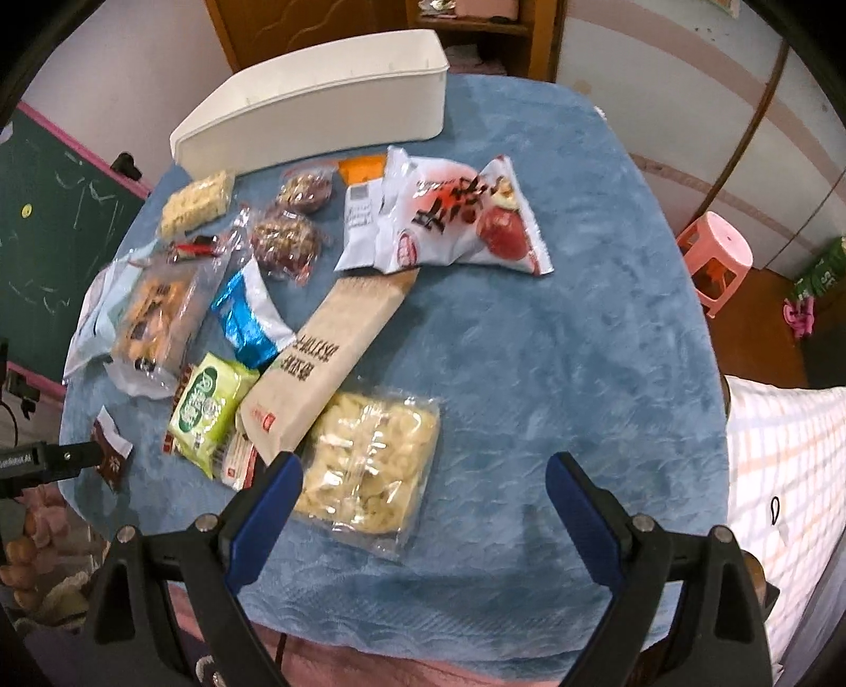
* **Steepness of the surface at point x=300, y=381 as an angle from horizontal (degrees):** 26°
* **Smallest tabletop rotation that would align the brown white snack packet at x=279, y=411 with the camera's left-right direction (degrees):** 58°
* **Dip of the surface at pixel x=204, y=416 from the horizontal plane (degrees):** 8°
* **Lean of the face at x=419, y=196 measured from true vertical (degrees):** 73°
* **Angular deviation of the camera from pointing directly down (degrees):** 24°
